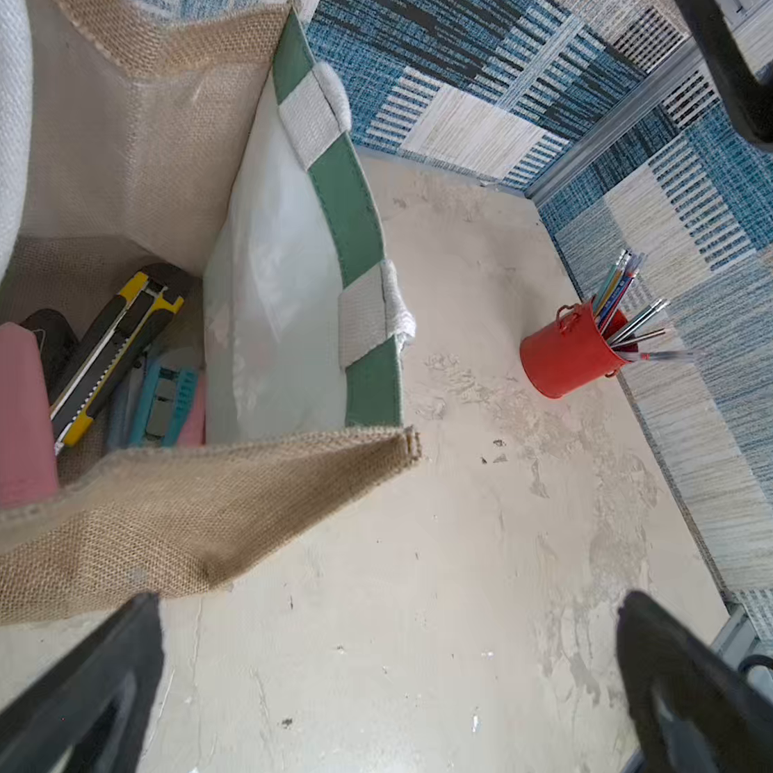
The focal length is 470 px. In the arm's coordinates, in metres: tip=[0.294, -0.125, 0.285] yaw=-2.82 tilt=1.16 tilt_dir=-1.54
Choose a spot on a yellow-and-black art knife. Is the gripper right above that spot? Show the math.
Yellow-and-black art knife: pixel (116, 346)
Going straight down, the gripper lands at: (148, 665)
Gap right in the image ≈ -0.073 m
Gap up in the image ≈ 0.173 m
Image right, in the arm's axes = (cos(yaw), sin(yaw)) = (cos(-2.82), sin(-2.82)) = (-0.949, -0.316)
Image up, in the arm's axes = (-sin(yaw), cos(yaw)) = (0.316, -0.949)
Move = gap right × image right + gap up × image up = -0.073 × (-0.949, -0.316) + 0.173 × (0.316, -0.949) = (0.124, -0.141) m
New position = tip + move = (0.294, -0.125) + (0.124, -0.141) = (0.418, -0.266) m
Length of the move = √(0.124² + (-0.141)²) = 0.188 m
Lined up (within 0.02 m)? 0.188 ≥ 0.02, so no
